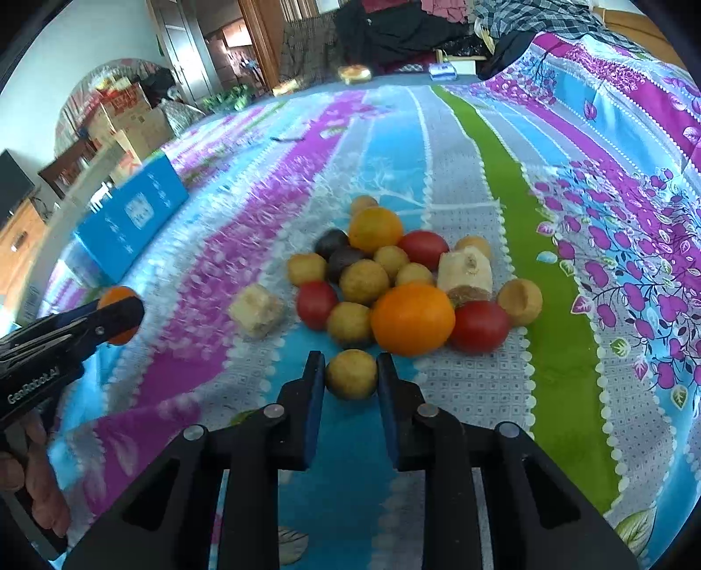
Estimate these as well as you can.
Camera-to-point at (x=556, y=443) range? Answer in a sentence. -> The camera sees the point at (x=556, y=443) at a depth of 0.08 metres.
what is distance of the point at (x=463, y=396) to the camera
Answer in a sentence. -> Looking through the camera, the point at (x=463, y=396) is about 0.11 metres away.
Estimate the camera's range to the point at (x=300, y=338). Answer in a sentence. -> The estimated depth of the point at (x=300, y=338) from the camera is 0.15 metres.
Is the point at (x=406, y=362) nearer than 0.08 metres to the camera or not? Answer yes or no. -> no
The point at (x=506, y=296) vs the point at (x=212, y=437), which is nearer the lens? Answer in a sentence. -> Depth-wise, of the point at (x=506, y=296) and the point at (x=212, y=437), the nearer is the point at (x=212, y=437).
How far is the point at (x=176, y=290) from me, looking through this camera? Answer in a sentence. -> From the lens, the point at (x=176, y=290) is about 0.19 metres away.
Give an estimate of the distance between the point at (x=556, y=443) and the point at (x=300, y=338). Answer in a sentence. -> In the real scene, the point at (x=556, y=443) and the point at (x=300, y=338) are separated by 0.15 metres, point to point.
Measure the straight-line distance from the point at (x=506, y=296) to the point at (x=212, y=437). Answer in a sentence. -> The 3D distance between the point at (x=506, y=296) and the point at (x=212, y=437) comes to 0.14 metres.
